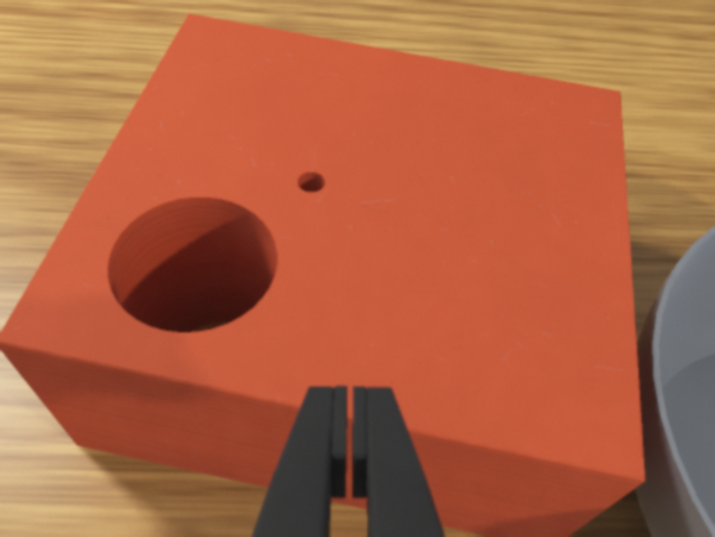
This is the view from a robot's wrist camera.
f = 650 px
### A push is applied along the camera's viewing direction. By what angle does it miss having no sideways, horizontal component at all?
35 degrees

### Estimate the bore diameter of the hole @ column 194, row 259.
5 cm

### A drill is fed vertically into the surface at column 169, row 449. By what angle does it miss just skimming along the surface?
0 degrees

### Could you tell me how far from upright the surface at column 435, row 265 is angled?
90 degrees

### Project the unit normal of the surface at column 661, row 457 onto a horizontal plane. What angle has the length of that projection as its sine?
87 degrees

